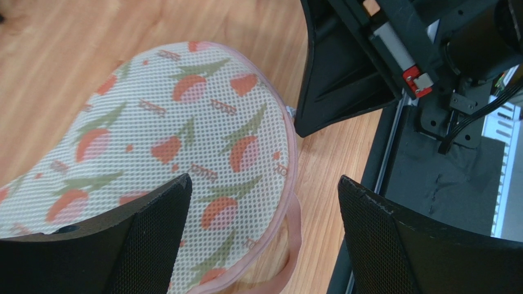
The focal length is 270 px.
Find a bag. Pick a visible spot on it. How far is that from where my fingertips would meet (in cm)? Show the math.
Where the fingertips would meet: pixel (263, 183), depth: about 14.9 cm
Bag: pixel (184, 114), depth: about 21.2 cm
Ahead = object depth - fingertip depth = 21.2 - 14.9 = 6.3 cm
Right of the fingertips: about -6.4 cm
Down from the fingertips: about -4.7 cm
Distance = sqrt(ahead^2 + right^2 + down^2) = sqrt(6.3^2 + (-6.4)^2 + (-4.7)^2) = 10.1 cm
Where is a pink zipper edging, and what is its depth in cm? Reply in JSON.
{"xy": [224, 281], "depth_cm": 19.3}
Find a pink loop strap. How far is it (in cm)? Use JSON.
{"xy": [280, 282], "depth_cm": 23.8}
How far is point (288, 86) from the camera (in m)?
0.270
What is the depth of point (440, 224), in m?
0.082
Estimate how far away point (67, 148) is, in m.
0.209
